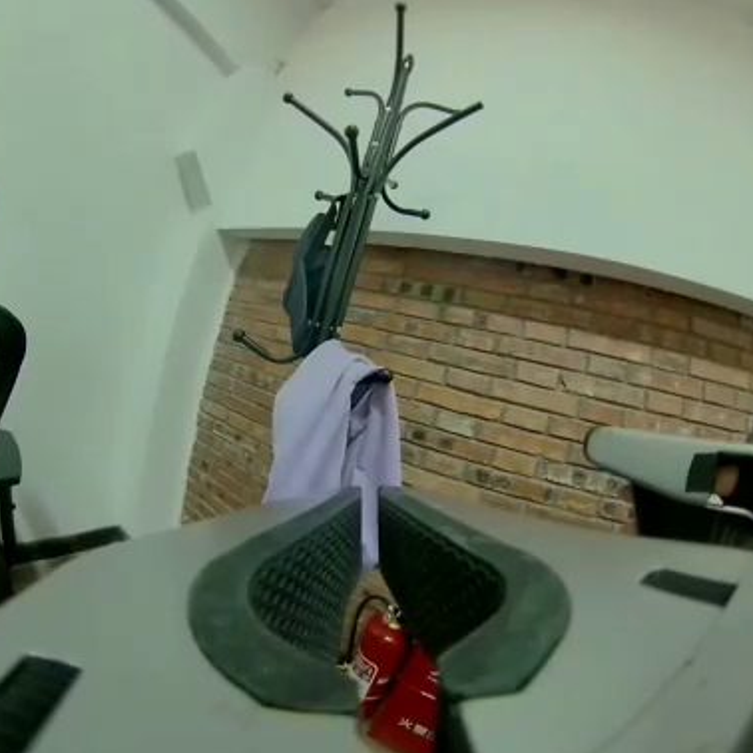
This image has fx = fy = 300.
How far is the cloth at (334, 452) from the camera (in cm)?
39.8
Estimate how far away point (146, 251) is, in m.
0.93
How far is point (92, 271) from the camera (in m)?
0.79
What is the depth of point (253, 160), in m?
1.07
